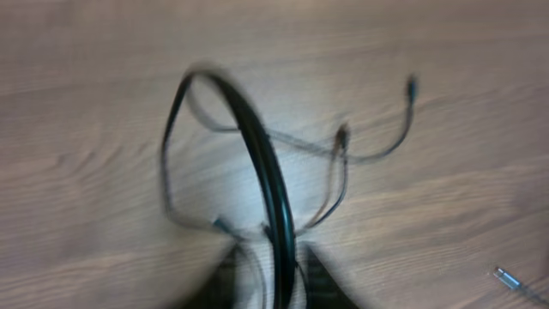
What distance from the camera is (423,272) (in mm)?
371

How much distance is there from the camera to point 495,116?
44.1 cm

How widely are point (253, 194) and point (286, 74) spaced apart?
17.4 centimetres

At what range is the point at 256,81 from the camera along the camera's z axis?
0.39 m

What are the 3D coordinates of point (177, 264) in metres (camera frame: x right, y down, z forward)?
(-0.114, 0.128, 0.323)

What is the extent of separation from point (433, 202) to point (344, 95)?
198 millimetres

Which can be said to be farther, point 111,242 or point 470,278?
point 470,278

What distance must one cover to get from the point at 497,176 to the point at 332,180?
26.5 centimetres

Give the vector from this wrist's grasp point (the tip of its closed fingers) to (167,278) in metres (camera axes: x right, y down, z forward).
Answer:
(-0.123, 0.108, 0.224)

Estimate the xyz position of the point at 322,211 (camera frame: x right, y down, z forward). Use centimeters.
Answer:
(6.1, 7.4, 36.4)

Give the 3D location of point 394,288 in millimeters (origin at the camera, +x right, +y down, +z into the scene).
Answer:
(155, 174, 360)

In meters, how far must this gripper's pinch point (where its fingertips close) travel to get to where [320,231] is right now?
0.28

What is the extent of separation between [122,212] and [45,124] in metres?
0.14

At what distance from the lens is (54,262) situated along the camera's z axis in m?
0.30

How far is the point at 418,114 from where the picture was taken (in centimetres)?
41.8

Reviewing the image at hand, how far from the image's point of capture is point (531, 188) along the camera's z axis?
0.43 metres

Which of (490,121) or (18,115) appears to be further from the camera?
(490,121)

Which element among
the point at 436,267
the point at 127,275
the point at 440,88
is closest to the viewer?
the point at 127,275

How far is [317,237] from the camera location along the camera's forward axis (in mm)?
357

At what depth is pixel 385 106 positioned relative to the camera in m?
0.41

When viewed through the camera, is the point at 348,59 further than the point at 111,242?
Yes

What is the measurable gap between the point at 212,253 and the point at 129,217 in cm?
10.5

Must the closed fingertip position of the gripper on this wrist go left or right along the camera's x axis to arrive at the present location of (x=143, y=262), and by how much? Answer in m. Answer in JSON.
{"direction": "left", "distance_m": 0.150}

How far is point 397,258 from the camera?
36.9 centimetres

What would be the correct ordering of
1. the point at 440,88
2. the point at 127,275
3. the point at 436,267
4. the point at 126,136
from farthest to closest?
the point at 440,88 > the point at 436,267 > the point at 126,136 > the point at 127,275

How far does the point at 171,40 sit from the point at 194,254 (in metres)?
0.28

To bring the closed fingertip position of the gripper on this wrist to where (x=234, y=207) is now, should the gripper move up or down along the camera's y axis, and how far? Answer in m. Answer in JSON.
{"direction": "down", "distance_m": 0.031}
